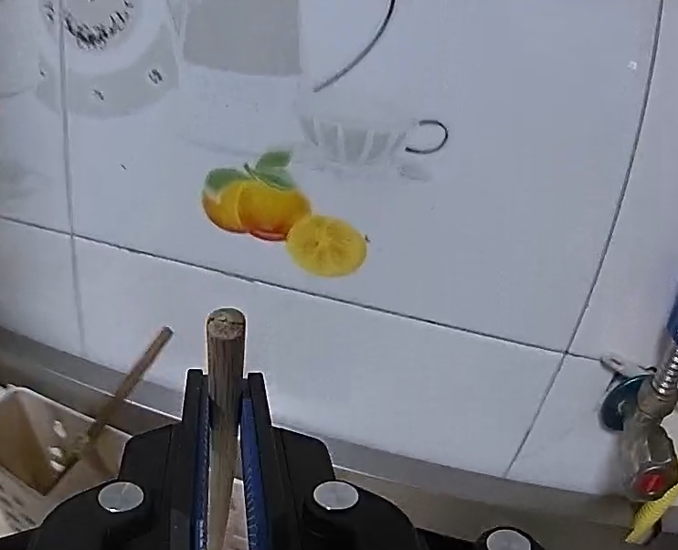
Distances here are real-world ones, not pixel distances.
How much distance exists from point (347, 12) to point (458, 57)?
0.191 ft

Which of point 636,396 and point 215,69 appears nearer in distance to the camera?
point 215,69

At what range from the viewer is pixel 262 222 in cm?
32.1

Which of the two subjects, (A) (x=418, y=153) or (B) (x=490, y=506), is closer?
(A) (x=418, y=153)

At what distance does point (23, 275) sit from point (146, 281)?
11.7cm

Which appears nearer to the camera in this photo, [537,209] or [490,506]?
[537,209]

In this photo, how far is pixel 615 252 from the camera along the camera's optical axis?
0.28m

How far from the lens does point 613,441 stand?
0.34 meters

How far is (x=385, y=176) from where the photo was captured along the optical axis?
0.29 m

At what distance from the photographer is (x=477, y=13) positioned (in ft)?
0.80

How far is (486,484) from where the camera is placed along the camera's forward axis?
1.195 ft

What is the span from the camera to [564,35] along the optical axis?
0.787ft

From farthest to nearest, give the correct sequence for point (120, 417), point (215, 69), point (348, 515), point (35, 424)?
point (120, 417), point (35, 424), point (215, 69), point (348, 515)

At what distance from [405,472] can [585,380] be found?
13.4cm

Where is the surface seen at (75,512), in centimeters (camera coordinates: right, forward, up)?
(-3.7, 7.1, -3.6)

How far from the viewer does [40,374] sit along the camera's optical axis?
38.7cm

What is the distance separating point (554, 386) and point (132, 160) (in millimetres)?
295

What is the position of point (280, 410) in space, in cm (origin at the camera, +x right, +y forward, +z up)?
(-3.9, 38.7, -9.5)

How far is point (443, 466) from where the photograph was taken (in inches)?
14.76

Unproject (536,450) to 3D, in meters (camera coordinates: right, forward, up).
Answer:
(0.139, 0.356, -0.118)

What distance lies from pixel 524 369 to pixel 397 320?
86 mm

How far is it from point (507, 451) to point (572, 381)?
0.229ft

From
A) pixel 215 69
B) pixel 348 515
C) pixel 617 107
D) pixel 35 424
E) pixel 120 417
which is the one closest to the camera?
pixel 348 515
